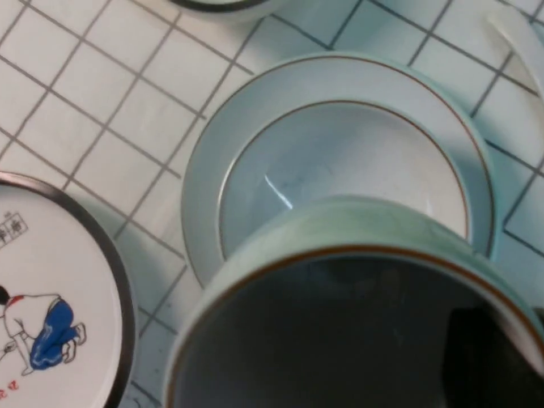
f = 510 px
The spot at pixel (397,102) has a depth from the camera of 11.5 inches.
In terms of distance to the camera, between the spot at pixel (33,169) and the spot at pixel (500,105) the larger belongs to the spot at pixel (33,169).
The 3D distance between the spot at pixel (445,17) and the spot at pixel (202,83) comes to 6.1 inches.
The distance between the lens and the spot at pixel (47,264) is 13.0 inches.
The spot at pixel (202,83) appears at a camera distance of 13.1 inches.
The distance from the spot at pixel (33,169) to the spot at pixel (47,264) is 2.5 inches.
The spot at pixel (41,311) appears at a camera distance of 13.0 inches.
